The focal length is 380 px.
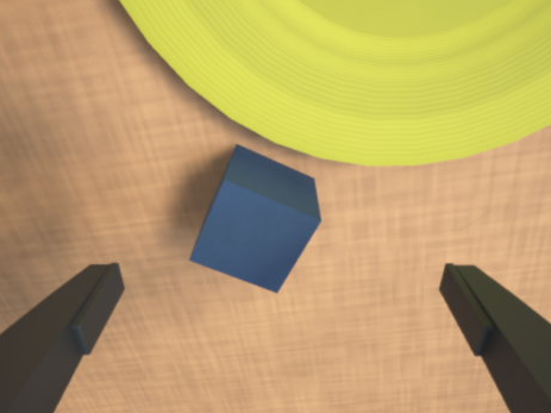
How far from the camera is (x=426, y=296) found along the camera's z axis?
20.7 centimetres

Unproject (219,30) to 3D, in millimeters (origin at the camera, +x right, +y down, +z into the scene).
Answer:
(-20, -62, 136)

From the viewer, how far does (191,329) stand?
0.728ft

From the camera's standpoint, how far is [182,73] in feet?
0.457

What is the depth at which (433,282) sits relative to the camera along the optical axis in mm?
202

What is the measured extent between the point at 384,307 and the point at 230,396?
120 millimetres

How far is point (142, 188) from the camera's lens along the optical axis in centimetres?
17.9

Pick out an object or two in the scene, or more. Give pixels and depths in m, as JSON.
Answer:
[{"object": "block", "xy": [257, 220], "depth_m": 0.142}]

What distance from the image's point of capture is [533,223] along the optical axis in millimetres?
184

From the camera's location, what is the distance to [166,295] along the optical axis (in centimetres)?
21.0

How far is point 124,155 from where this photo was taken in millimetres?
172

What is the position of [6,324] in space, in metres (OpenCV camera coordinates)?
(-0.157, 0.069, 0.223)

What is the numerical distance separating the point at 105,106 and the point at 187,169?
4.2 centimetres

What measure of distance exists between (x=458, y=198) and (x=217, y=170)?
113mm
